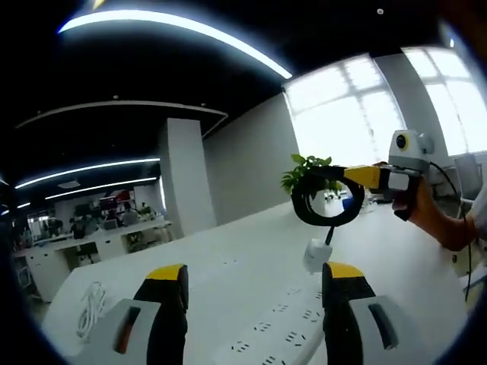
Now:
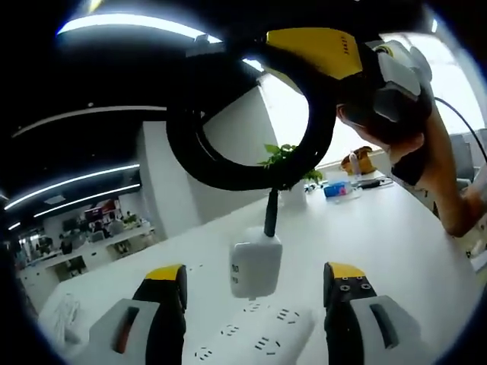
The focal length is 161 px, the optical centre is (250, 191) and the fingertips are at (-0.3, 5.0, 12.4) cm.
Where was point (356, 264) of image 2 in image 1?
[356, 264]
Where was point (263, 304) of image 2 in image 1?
[290, 305]
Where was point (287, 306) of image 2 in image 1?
[310, 307]
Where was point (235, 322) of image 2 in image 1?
[267, 319]
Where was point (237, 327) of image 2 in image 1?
[268, 324]
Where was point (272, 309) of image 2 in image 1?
[298, 309]
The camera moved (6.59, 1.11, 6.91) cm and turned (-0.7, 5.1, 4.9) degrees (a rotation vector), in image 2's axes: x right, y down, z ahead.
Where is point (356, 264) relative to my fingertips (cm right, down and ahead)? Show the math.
In image 1: (356, 264)
Lens distortion: too large to triangulate
Depth ≈ 20.8 cm
Right of the camera ≈ 17.9 cm
Down from the camera ≈ 12.2 cm
Offset = (right, down, depth) - fingertips = (17.9, 12.2, 20.8) - (-0.3, 5.0, 12.4) = (18.2, 7.2, 8.4) cm
Would closing now pinch that exact spot? no
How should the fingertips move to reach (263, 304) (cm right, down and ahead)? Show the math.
In image 1: (290, 305)
Lens distortion: too large to triangulate
Depth ≈ 19.6 cm
Right of the camera ≈ 1.9 cm
Down from the camera ≈ 16.8 cm
Offset = (right, down, depth) - fingertips = (1.9, 16.8, 19.6) - (-0.3, 5.0, 12.4) = (2.2, 11.8, 7.2) cm
Would closing now pinch that exact spot? no
